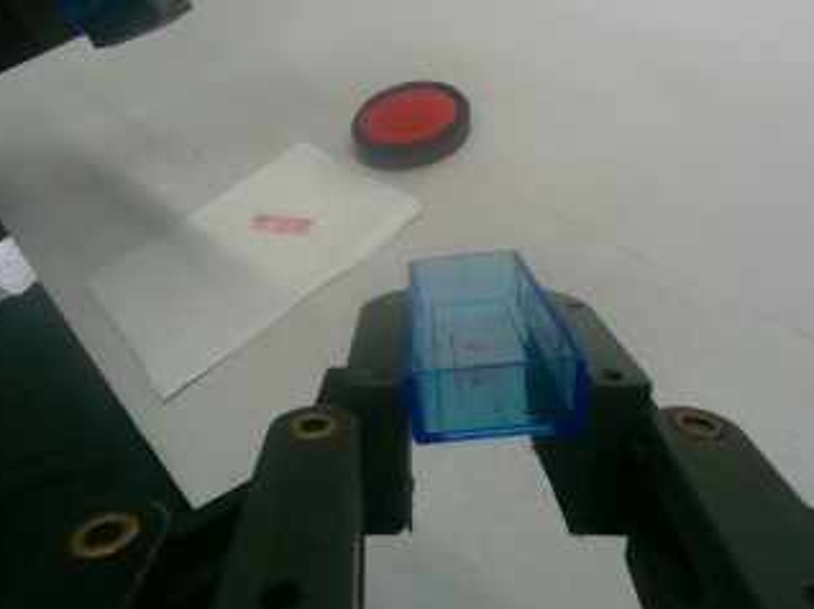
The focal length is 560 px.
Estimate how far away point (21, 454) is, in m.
0.237
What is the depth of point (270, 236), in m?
0.294
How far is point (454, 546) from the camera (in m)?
0.183
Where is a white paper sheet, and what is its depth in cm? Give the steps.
Position in the image: (252, 264)
Opposite edges: (124, 339), (357, 172)
Apparent size = sqrt((357 - 124)^2 + (339 - 172)^2) = 287 px
Physical size ≈ 14.8 cm
Distance from the camera = focal length * physical size / apparent size = 560 * 14.8 / 287 = 28.9 cm
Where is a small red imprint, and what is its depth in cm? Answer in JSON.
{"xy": [280, 229], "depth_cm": 29.7}
